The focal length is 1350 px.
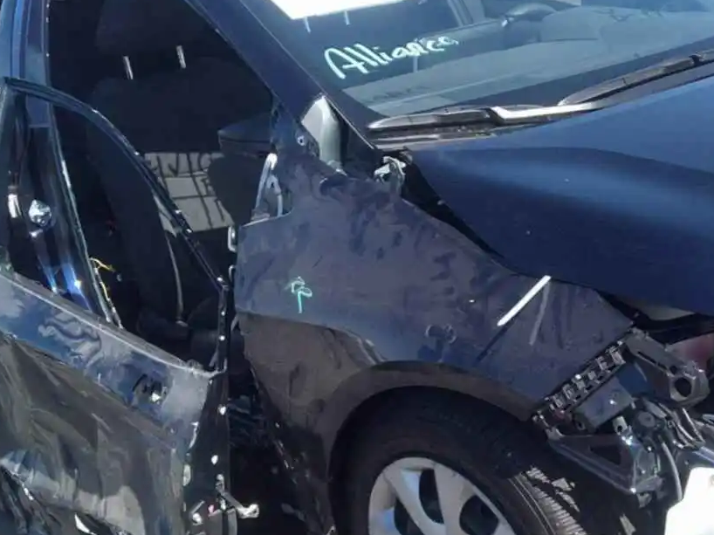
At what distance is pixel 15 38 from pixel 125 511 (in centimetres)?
140

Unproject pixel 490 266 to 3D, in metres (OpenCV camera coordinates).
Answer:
(0.26, 0.00, 2.63)

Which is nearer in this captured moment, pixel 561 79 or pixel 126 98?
pixel 561 79

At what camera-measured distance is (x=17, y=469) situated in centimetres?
381

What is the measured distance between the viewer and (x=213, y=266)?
3.87 m

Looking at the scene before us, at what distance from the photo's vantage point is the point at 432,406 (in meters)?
2.75

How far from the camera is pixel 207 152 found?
14.2 ft

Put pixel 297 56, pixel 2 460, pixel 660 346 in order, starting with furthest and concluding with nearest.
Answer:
1. pixel 2 460
2. pixel 297 56
3. pixel 660 346

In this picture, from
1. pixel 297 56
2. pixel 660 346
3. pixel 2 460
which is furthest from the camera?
pixel 2 460

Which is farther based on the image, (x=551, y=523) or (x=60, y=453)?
(x=60, y=453)

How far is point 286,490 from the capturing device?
10.9ft

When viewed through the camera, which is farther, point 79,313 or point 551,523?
point 79,313

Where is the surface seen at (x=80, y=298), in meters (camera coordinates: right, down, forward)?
(-0.75, 0.09, 3.84)

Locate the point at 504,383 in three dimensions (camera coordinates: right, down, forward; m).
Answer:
(0.28, 0.22, 2.53)

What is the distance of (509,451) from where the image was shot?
2.61 metres

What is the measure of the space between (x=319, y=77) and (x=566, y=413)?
1.07 meters

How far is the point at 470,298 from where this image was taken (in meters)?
2.63

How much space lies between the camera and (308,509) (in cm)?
319

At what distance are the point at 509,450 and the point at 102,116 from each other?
1701mm

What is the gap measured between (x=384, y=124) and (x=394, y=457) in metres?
0.73

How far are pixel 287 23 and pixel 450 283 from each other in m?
0.90

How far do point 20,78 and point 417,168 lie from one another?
145 centimetres

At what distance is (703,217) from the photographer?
8.28ft
